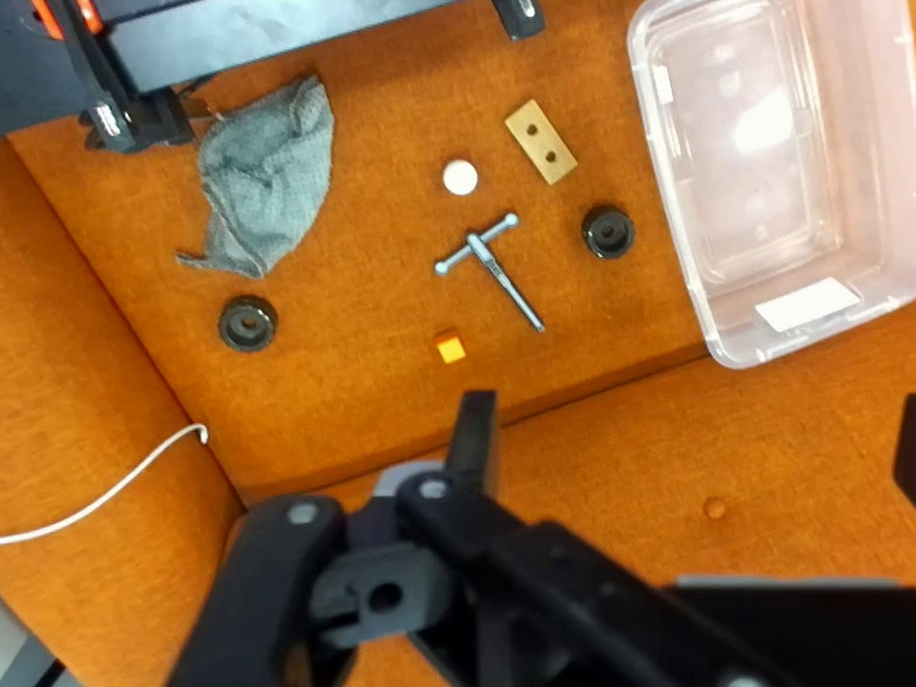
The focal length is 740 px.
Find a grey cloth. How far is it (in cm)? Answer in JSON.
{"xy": [268, 146], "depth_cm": 74.8}
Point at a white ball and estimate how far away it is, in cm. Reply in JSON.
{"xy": [460, 171], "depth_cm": 78.6}
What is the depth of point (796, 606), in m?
0.092
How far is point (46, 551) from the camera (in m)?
0.752
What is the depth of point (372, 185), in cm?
80.2
